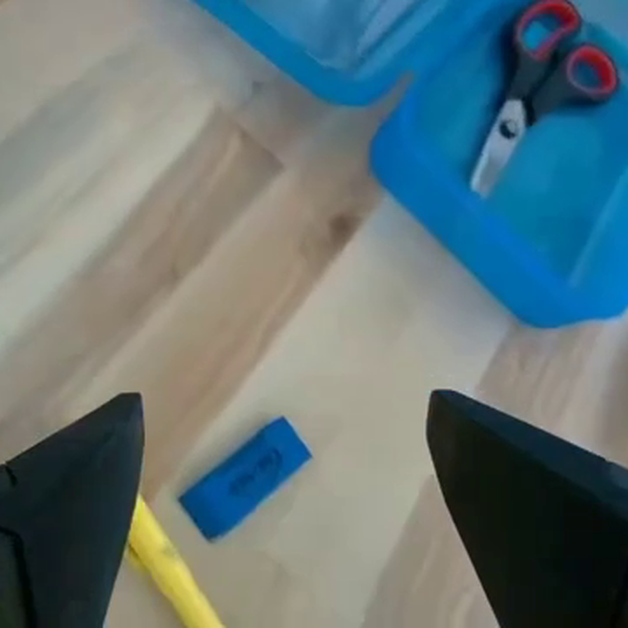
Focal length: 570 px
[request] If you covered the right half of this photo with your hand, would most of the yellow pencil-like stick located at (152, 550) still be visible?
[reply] yes
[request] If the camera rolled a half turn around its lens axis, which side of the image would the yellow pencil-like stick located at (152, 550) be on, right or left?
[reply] right
